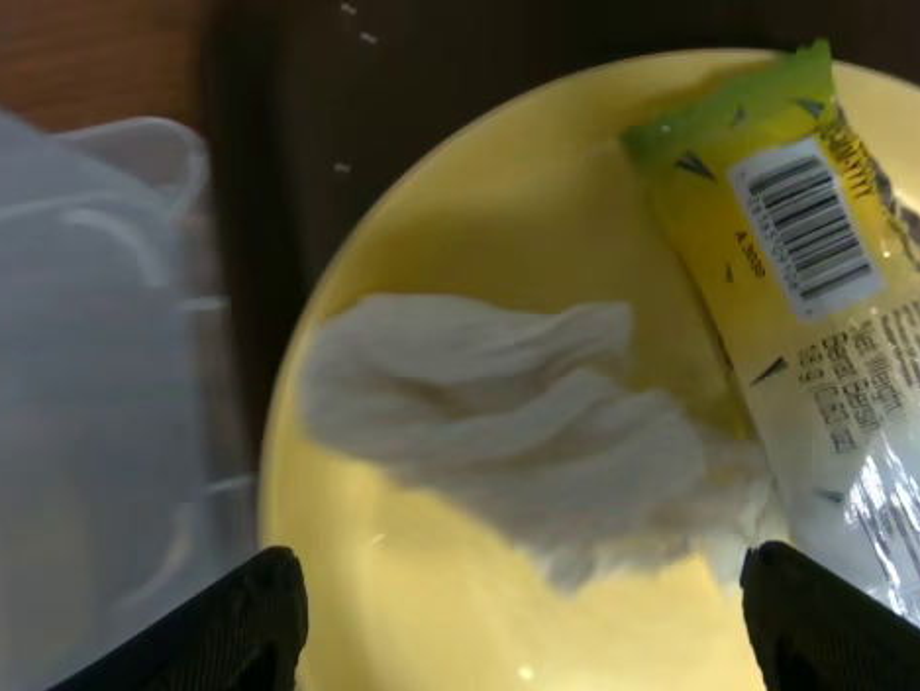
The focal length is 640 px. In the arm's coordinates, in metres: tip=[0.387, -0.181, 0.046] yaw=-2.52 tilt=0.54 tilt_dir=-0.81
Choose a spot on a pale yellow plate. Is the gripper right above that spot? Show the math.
Pale yellow plate: pixel (511, 224)
Going straight down, the gripper lands at: (526, 537)
Error right in the picture: about -0.004 m
Error up in the picture: about 0.065 m
Picture right, in the arm's axes = (cos(yaw), sin(yaw)) = (cos(-2.52), sin(-2.52)) = (-0.813, -0.582)
Picture up, in the arm's axes = (-sin(yaw), cos(yaw)) = (0.582, -0.813)
Move = error right * picture right + error up * picture up = -0.004 * (-0.813, -0.582) + 0.065 * (0.582, -0.813) = (0.041, -0.051) m
Target = tip + move = (0.387, -0.181) + (0.041, -0.051) = (0.428, -0.232) m
Distance to move = sqrt(0.041^2 + (-0.051)^2) = 0.065 m
Lined up (within 0.02 m)? 0.065 >= 0.02, so no
